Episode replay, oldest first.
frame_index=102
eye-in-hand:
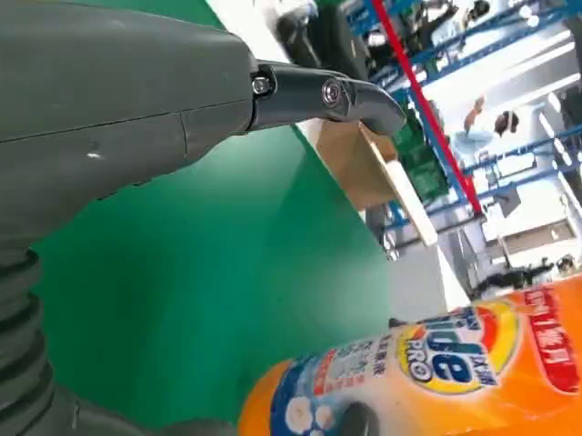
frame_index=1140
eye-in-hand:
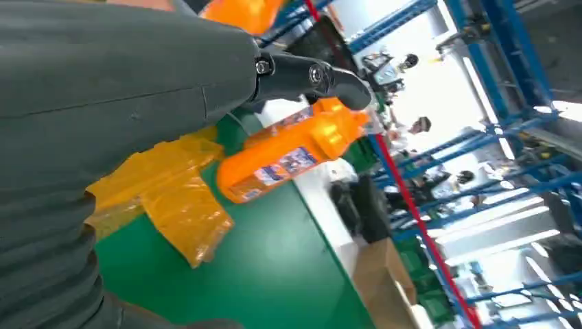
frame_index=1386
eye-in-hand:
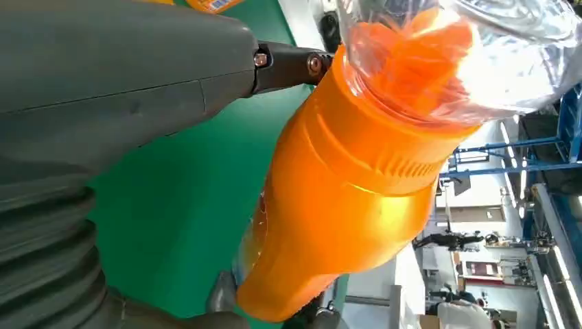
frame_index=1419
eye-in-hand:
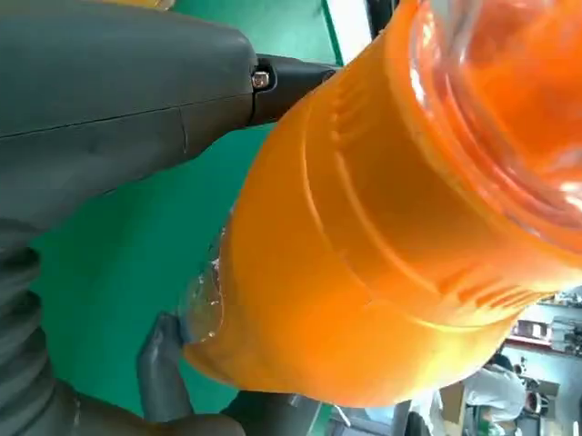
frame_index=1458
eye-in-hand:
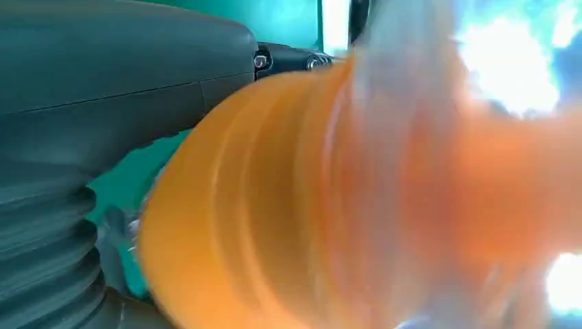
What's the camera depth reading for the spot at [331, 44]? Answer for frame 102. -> About 108.3 cm
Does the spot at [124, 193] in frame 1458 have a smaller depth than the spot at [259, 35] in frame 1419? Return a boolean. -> True
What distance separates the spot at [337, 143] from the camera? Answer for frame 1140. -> About 47.4 cm
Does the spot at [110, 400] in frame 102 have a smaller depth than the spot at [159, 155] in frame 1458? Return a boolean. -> True
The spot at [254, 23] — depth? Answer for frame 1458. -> About 50.6 cm
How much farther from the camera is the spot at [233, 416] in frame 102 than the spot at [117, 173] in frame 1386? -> 12.0 cm
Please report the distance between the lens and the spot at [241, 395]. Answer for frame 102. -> About 47.0 cm
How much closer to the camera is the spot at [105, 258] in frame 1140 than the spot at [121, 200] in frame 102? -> 10.0 cm
